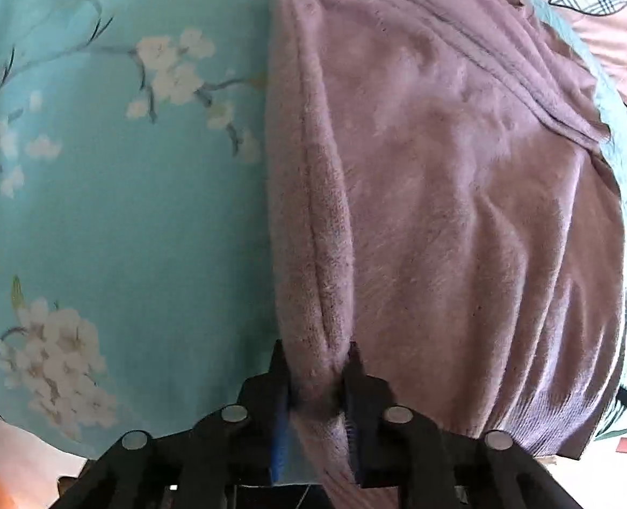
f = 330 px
Query: Can you tell how far the mauve knit sweater at (457, 174) is from the camera?
[1] 11.6cm
[2] 18.6cm
[3] 29.7cm
[4] 47.5cm
Result: 2
Query: Along the viewing direction, how far away is the teal flowered bed sheet at (81, 174)?
[1] 5.7cm
[2] 11.7cm
Result: 2
Query: Could you estimate how far the spot at (168, 194) is from the camera?
[1] 8.7cm
[2] 13.0cm
[3] 5.9cm
[4] 19.4cm
Result: 2
